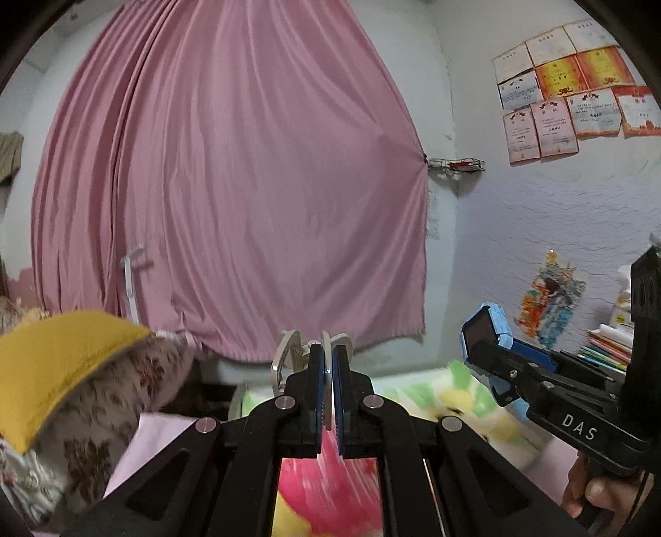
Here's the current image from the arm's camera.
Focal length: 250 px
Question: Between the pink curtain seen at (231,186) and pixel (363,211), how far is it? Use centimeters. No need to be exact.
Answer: Looks like 63 cm.

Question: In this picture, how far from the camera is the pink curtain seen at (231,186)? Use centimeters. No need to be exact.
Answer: It's roughly 105 cm from the lens.

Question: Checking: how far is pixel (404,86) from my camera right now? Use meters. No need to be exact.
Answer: Estimated at 1.07 m.

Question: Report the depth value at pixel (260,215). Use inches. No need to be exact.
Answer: Pixel (260,215) sits about 44 in away.

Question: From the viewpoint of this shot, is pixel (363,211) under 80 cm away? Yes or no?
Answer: No

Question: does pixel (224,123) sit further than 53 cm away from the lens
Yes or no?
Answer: Yes

